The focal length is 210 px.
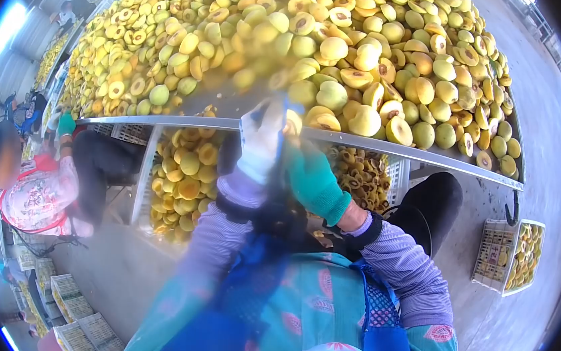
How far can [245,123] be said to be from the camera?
26.5cm

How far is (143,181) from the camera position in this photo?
624mm

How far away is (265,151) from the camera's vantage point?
26.0 cm

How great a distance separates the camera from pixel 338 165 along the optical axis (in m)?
0.601

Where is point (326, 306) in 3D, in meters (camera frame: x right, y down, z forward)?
(0.057, 0.159, 0.209)

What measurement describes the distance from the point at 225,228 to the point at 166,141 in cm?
53.2

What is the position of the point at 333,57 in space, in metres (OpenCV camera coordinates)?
(0.112, -0.249, 0.375)

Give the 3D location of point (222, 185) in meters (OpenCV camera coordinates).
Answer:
(-0.083, 0.013, 0.283)

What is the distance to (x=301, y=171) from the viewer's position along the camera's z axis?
25.7 centimetres

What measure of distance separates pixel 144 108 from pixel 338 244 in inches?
23.70

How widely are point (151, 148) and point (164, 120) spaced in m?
0.287

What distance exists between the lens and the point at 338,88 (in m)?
0.361

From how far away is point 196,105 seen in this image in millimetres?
471

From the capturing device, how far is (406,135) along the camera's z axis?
1.160ft

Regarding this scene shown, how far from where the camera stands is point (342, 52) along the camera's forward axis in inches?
14.41

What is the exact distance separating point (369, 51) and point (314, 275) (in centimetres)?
43.5
